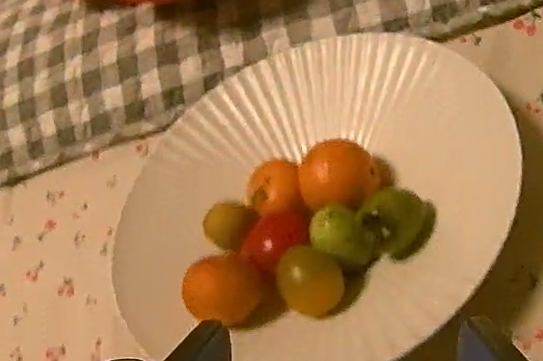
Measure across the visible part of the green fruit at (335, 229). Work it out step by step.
True size ≈ 3.4 cm
Edges: (313, 215), (374, 256)
Size in pixels = √((374 - 313)² + (256 - 215)²) = 73 px
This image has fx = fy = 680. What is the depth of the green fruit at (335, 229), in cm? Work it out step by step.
Depth = focal length × true size / size in pixels = 680 × 3.4 / 73 = 31.7 cm
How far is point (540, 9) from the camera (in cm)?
37.5
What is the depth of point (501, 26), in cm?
38.8
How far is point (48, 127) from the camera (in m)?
0.47
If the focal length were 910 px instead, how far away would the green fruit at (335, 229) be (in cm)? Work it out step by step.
Depth = focal length × true size / size in pixels = 910 × 3.4 / 73 = 42.4 cm
